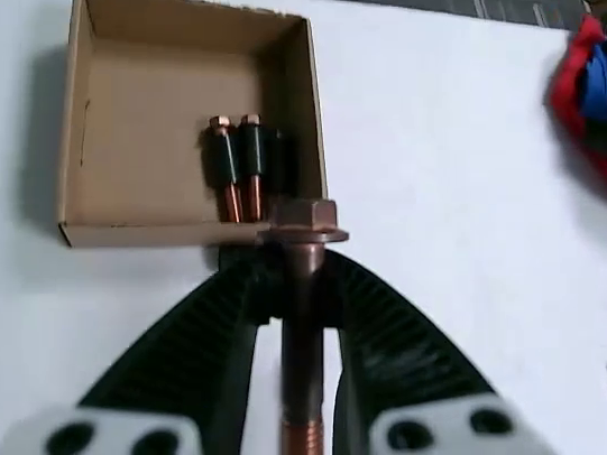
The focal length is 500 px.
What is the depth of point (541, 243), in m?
0.426
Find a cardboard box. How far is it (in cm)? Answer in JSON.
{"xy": [161, 63], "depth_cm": 37.9}
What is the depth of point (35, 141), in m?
0.325
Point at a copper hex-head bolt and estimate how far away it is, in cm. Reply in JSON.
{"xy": [302, 222], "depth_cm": 12.6}
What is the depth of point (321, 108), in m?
0.412
